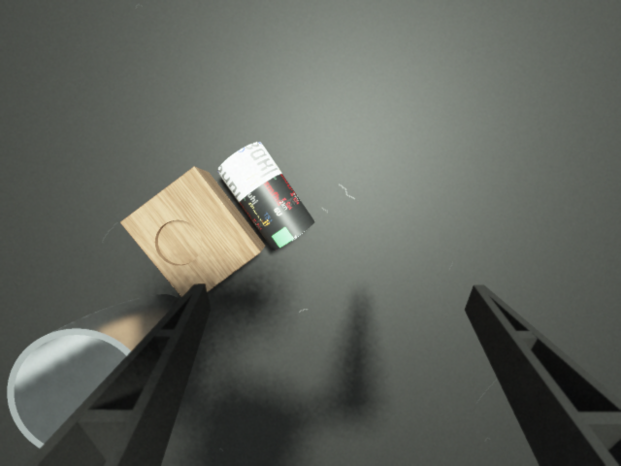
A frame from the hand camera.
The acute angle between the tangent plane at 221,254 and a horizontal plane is 0 degrees.
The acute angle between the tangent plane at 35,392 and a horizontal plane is 89 degrees.
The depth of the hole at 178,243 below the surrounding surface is 0.4 cm.
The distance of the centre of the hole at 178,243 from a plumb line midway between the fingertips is 8.5 cm.
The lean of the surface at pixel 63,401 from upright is 2 degrees.
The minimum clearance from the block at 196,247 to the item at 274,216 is 0.5 cm.
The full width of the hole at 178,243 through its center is 2.7 cm.
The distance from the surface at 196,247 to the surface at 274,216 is 5.1 cm.
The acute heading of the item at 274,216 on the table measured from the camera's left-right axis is 56 degrees.
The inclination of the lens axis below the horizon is 84 degrees.
